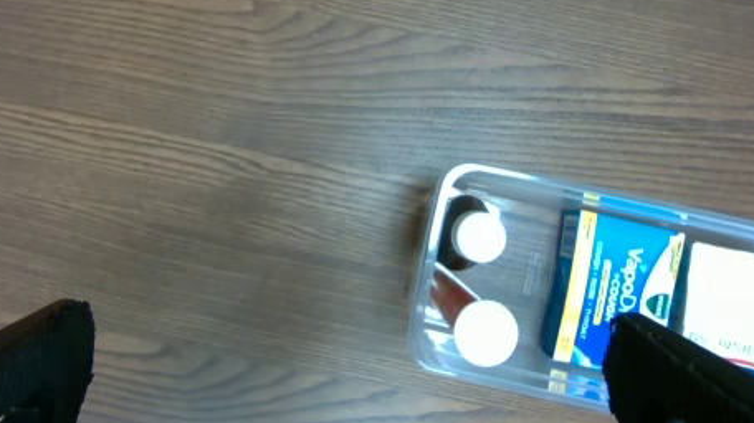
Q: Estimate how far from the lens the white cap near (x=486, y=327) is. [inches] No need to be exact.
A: I'd say 11 inches.
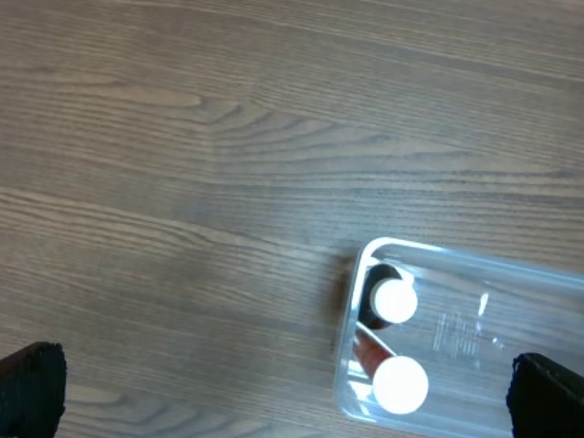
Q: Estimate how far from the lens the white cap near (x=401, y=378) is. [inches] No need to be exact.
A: I'd say 11 inches.
